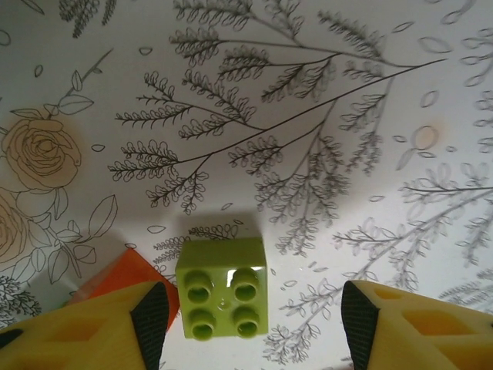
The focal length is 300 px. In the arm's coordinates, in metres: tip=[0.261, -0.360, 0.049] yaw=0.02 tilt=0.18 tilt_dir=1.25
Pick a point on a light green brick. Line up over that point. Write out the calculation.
Light green brick: pixel (222, 287)
Spot straight below the gripper: (253, 279)
Error right in the picture ≈ -0.011 m
Error up in the picture ≈ -0.004 m
Picture right, in the arm's axes = (cos(yaw), sin(yaw)) = (cos(0.02), sin(0.02)) = (1.000, 0.020)
Picture up, in the arm's axes = (-sin(yaw), cos(yaw)) = (-0.020, 1.000)
Move = error right · picture right + error up · picture up = -0.011 · (1.000, 0.020) + (-0.004) · (-0.020, 1.000) = (-0.011, -0.004) m
New position = tip + move = (0.261, -0.360) + (-0.011, -0.004) = (0.250, -0.364) m
Distance to move = √((-0.011)² + (-0.004)²) = 0.012 m
Lined up before moving (within 0.02 m)? 0.012 < 0.02, so yes
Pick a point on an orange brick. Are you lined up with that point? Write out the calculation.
Orange brick: pixel (123, 277)
Spot straight below the gripper: (253, 279)
Error right in the picture ≈ -0.047 m
Error up in the picture ≈ -0.003 m
Picture right, in the arm's axes = (cos(yaw), sin(yaw)) = (cos(0.02), sin(0.02)) = (1.000, 0.020)
Picture up, in the arm's axes = (-sin(yaw), cos(yaw)) = (-0.020, 1.000)
Move = error right · picture right + error up · picture up = -0.047 · (1.000, 0.020) + (-0.003) · (-0.020, 1.000) = (-0.047, -0.004) m
New position = tip + move = (0.261, -0.360) + (-0.047, -0.004) = (0.214, -0.364) m
Distance to move = √((-0.047)² + (-0.004)²) = 0.047 m
Lined up (within 0.02 m)? 0.047 ≥ 0.02, so no
